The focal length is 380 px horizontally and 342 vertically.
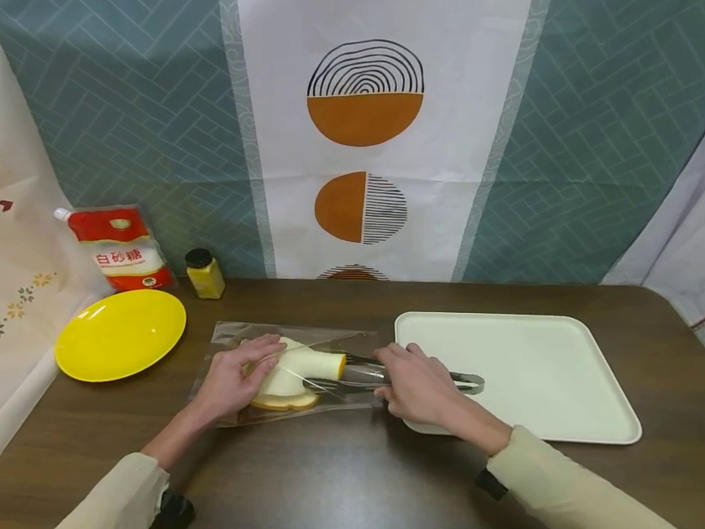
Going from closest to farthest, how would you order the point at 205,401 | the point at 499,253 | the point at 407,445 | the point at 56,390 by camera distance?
the point at 205,401 → the point at 407,445 → the point at 56,390 → the point at 499,253

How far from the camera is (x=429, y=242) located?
66.2cm

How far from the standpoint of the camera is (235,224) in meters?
0.633

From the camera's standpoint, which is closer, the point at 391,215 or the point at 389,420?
the point at 389,420

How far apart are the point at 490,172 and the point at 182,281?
579 mm

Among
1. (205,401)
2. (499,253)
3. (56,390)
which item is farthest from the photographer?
(499,253)

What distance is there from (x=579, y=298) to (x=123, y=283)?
33.01 inches

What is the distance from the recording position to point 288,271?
0.732m

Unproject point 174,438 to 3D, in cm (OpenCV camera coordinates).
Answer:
(-19.1, 20.8, 40.2)

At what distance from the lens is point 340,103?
502 millimetres

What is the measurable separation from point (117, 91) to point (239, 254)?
33.9cm

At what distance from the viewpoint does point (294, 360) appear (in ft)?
1.725

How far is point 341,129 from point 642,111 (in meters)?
0.384

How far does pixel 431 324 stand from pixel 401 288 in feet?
0.443

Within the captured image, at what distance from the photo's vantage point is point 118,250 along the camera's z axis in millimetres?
628

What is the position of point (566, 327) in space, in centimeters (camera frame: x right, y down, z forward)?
(33.4, 11.0, 61.8)

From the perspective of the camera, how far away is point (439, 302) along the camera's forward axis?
27.94 inches

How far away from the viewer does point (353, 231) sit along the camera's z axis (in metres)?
0.670

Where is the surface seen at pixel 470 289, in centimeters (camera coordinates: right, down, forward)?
(22.7, 5.4, 75.0)

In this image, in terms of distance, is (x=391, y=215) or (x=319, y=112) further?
(x=391, y=215)

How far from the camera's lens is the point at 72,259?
2.049ft

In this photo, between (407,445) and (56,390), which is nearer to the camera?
(407,445)

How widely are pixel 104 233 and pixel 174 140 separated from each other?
0.793 ft
